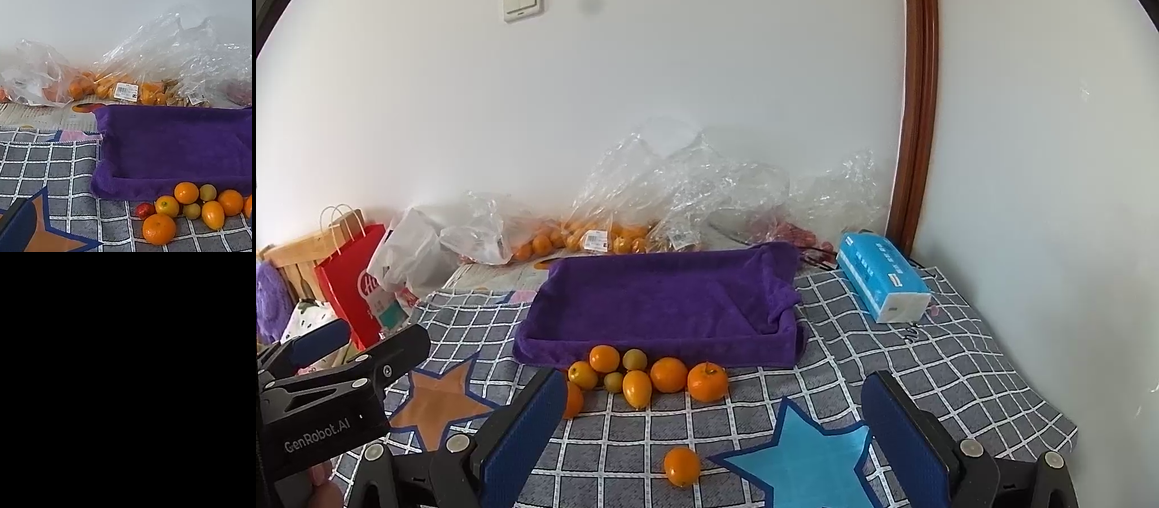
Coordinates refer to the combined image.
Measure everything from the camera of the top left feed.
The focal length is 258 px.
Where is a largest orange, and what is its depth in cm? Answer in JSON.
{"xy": [158, 229], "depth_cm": 29.5}
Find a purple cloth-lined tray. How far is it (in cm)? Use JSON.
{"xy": [194, 152], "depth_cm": 45.9}
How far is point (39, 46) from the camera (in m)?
0.425
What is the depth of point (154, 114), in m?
0.512
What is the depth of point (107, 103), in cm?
58.2
